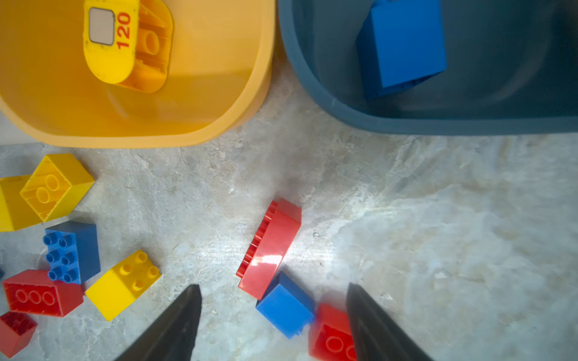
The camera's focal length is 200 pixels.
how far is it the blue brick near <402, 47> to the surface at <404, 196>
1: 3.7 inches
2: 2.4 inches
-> 1: 3.7 inches
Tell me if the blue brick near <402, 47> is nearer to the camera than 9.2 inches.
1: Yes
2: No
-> 1: Yes
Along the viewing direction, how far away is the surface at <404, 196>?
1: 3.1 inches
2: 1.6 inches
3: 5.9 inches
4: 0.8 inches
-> 3: 5.9 inches
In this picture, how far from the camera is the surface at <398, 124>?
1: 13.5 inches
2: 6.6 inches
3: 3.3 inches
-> 3: 3.3 inches
